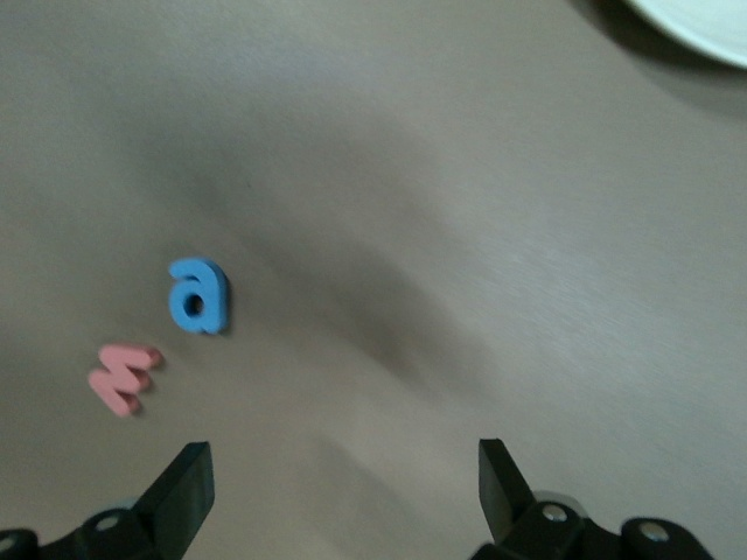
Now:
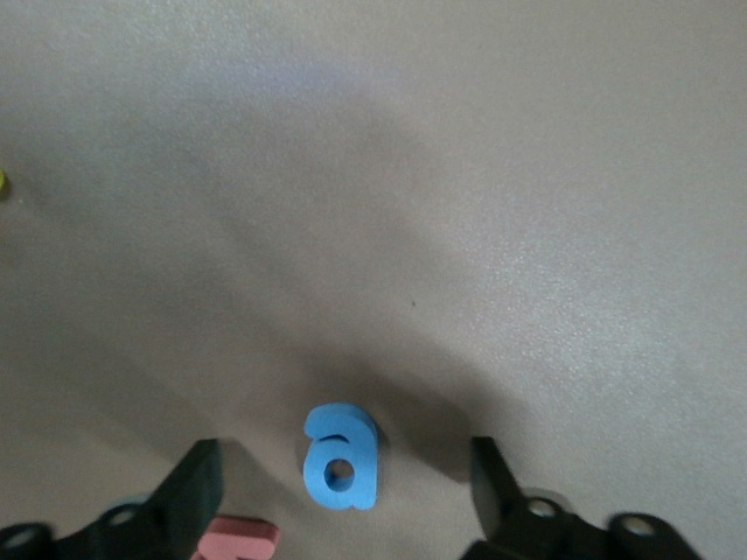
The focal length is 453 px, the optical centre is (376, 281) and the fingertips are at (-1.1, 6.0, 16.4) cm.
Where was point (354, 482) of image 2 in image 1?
[204, 312]
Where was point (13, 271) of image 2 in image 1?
out of view
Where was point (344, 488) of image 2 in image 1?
[198, 316]
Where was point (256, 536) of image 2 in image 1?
[138, 349]
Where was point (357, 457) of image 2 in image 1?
[206, 294]
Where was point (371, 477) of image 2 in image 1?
[216, 309]
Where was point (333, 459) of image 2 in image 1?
[189, 293]
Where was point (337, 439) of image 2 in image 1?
[192, 279]
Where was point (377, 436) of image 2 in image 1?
[223, 281]
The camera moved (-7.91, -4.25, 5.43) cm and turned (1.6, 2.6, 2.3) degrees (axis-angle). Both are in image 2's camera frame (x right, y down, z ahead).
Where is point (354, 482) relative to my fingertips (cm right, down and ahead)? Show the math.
In image 1: (204, 312)
Lens distortion: small
With the camera's turn undone = (204, 312) rotated by (-1.6, -2.6, -2.3) degrees = (181, 333)
Parallax in x = 181 - 354 = -173 px
Pixels from centre = 181 - 376 = -195 px
Depth = (focal length × move right - pixels from centre × move ahead) / parallax = (453 × (-7.91) - (-195) × 5.43) / (-173) = (-3583.23 - (-1058.85)) / (-173) = -2524.38 / (-173) = 14.6 cm
Right of the camera = (x - centre x) × depth / focal length = (354 - 376) × 14.6 / 453 = -0.7 cm
Down from the camera = (y - centre y) × depth / focal length = (482 - 281) × 14.6 / 453 = 6.5 cm
Offset = (right, down, depth) - fingertips = (-0.7, 6.5, 14.6) - (-1.1, 6.0, 16.4) = (0.4, 0.5, -1.8) cm
Between the fingers? yes
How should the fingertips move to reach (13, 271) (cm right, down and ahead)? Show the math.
In image 1: out of view, so can't triangulate
Depth by eye ≈ 14.7 cm
Right of the camera = (x - centre x) × depth / focal length = (13 - 376) × 14.7 / 453 = -11.8 cm
Down from the camera = (y - centre y) × depth / focal length = (271 - 281) × 14.7 / 453 = -0.3 cm
Offset = (right, down, depth) - fingertips = (-11.8, -0.3, 14.7) - (-1.1, 6.0, 16.4) = (-10.7, -6.3, -1.7) cm
Between the fingers? no
